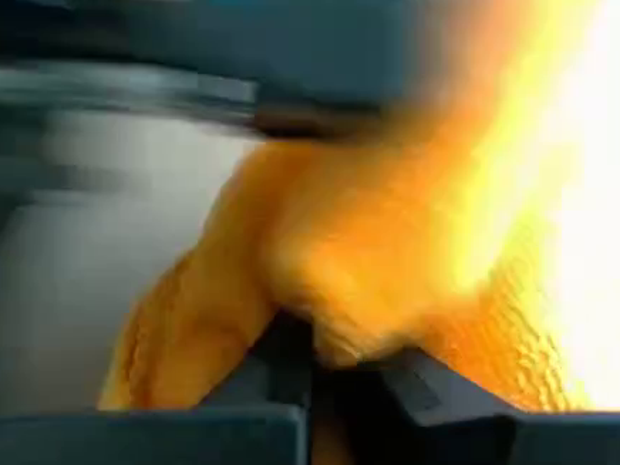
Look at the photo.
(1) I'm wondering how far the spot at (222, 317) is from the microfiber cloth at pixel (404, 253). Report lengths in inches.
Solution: 1.4 in
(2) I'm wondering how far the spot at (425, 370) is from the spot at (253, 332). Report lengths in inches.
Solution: 1.3 in
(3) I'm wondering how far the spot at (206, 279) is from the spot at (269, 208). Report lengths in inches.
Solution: 0.7 in
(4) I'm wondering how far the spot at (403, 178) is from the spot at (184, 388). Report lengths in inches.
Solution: 2.3 in
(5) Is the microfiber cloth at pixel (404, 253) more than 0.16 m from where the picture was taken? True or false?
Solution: false
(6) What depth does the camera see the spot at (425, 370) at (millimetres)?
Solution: 70 mm
